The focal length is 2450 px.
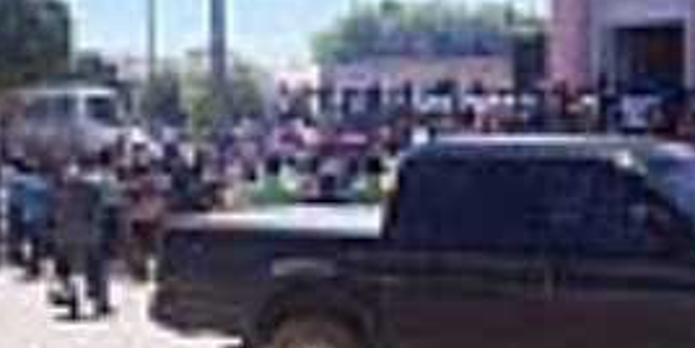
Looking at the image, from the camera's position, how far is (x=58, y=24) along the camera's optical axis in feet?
256

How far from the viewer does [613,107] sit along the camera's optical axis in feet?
115

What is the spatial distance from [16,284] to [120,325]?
7.64 metres

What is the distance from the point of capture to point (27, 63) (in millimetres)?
76027

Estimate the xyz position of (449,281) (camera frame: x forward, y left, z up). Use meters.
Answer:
(14.14, -0.59, -0.62)

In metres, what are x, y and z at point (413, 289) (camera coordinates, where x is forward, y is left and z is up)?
(14.30, -0.39, -0.67)

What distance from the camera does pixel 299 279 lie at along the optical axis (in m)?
14.7

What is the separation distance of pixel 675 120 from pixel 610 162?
2031 cm

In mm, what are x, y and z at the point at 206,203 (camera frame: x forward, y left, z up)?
(32837, 1884, -399)

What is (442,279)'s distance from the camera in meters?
14.2

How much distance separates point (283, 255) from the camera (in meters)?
15.0

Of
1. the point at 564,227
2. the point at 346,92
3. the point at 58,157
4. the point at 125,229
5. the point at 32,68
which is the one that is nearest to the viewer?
the point at 564,227

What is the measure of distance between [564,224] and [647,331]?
2.83 feet

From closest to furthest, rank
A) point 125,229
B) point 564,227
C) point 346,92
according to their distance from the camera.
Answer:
point 564,227 → point 125,229 → point 346,92

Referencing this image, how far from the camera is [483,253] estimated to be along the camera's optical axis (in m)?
14.1

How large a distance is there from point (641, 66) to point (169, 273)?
27.3 m

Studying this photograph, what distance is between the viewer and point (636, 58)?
138 feet

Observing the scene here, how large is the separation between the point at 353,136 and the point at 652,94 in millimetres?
4833

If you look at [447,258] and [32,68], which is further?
[32,68]

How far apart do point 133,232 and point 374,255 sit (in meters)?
16.7

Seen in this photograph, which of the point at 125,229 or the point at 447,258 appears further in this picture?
the point at 125,229

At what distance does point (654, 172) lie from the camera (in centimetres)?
1364

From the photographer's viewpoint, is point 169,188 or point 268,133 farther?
point 268,133
